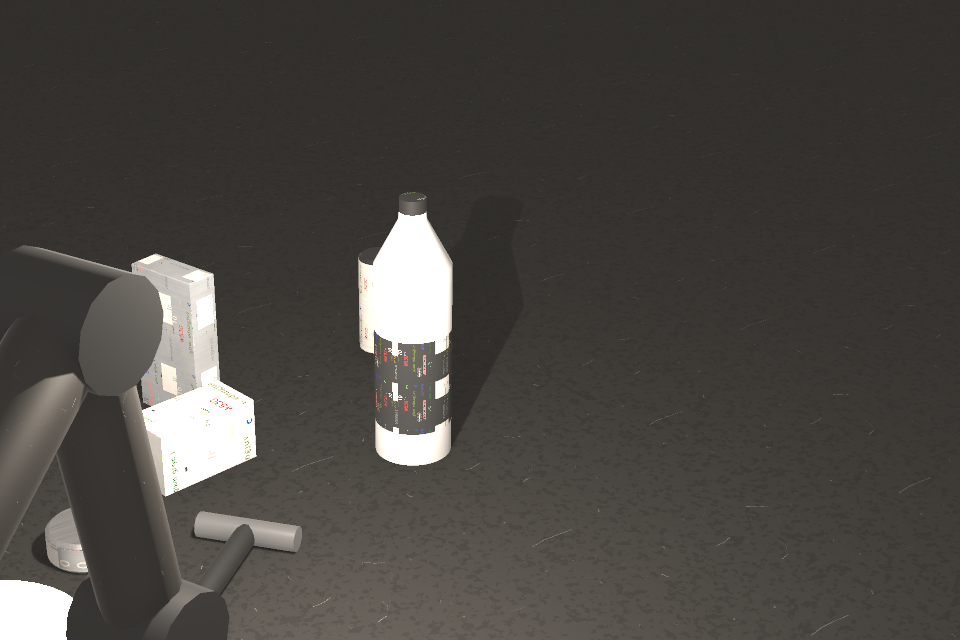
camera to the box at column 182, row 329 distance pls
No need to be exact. 1.9 m.
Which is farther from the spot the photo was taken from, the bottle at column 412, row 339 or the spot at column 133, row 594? The bottle at column 412, row 339.
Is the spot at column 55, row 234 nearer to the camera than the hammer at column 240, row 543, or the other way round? The hammer at column 240, row 543.
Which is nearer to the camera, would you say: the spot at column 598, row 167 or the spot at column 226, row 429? The spot at column 226, row 429.
